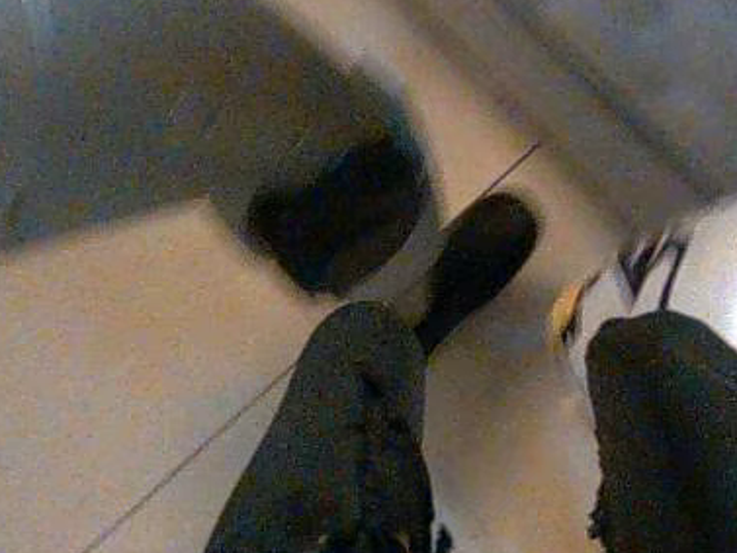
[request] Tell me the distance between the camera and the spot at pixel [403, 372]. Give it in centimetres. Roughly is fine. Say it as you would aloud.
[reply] Nine centimetres.
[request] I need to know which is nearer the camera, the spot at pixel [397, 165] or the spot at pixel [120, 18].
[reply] The spot at pixel [120, 18].
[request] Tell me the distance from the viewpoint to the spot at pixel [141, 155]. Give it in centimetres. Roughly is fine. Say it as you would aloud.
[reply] Twenty-three centimetres.
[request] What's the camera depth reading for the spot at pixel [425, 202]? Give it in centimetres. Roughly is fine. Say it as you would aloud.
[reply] Thirty-seven centimetres.
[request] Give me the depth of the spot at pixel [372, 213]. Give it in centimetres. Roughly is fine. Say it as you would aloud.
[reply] Thirty-five centimetres.
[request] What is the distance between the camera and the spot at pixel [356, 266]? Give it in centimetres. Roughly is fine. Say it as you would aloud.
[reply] Thirty-six centimetres.
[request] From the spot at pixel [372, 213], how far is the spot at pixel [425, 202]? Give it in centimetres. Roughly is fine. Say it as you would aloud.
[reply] Three centimetres.
